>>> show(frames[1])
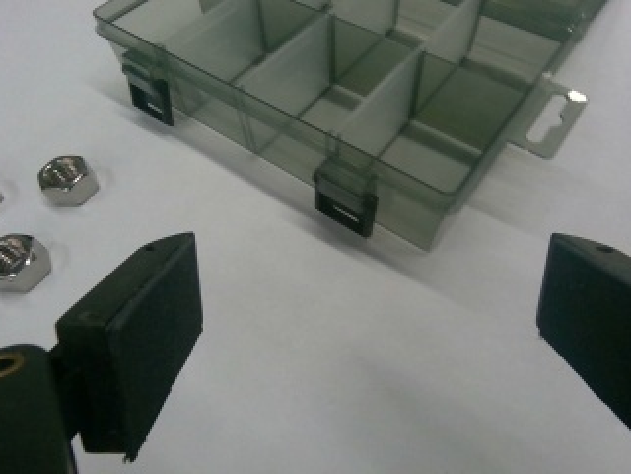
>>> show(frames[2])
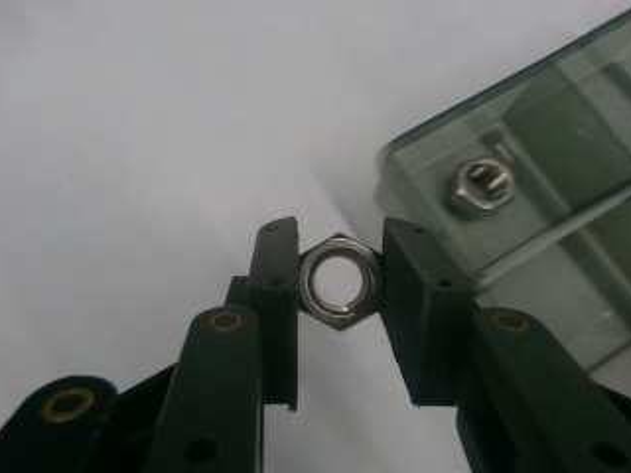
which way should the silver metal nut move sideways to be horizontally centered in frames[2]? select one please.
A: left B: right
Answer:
A: left
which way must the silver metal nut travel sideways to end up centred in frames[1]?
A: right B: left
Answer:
A: right
